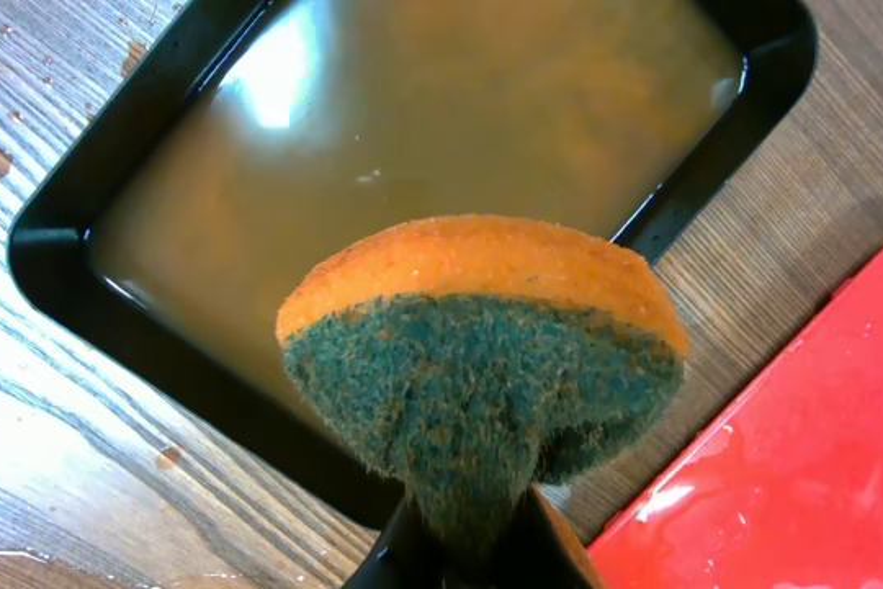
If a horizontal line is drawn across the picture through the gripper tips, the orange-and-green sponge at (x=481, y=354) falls above it.
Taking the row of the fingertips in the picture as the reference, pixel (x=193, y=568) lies below it.
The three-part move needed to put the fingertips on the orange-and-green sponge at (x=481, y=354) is 0.002 meters to the right, 0.036 meters up and 0.013 meters back.
